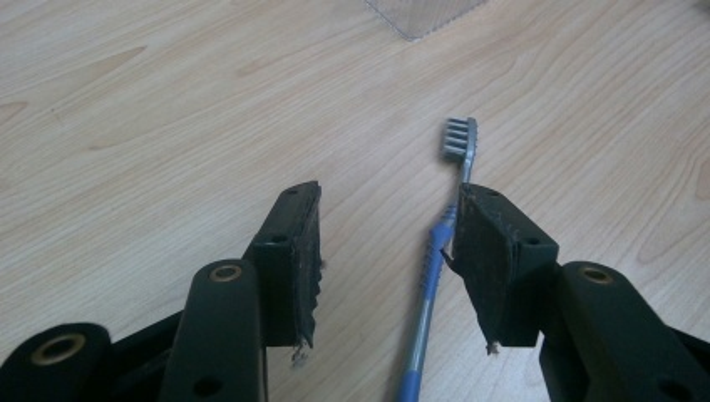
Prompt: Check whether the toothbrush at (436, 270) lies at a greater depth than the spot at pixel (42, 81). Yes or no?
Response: no

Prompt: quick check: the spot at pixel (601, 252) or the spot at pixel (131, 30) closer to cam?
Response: the spot at pixel (601, 252)

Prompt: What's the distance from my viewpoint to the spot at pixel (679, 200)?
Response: 8in

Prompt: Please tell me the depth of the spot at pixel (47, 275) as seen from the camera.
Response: 7in

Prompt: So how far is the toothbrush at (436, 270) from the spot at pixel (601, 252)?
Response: 4in

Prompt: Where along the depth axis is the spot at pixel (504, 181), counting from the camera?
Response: 8in

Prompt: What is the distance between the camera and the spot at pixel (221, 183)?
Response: 8in

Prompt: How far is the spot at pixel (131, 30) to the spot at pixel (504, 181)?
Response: 10in

